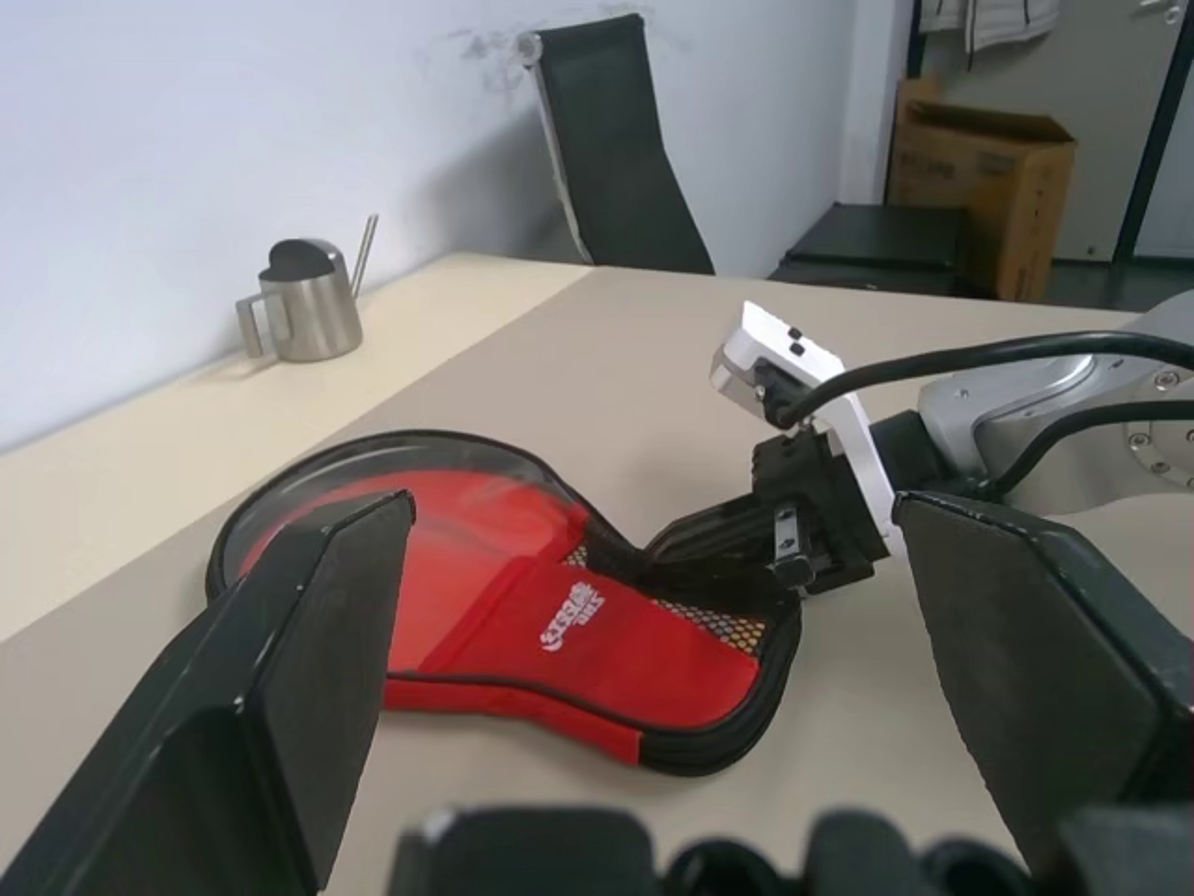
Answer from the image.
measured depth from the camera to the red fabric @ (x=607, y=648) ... 31cm
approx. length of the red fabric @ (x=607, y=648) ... 13cm
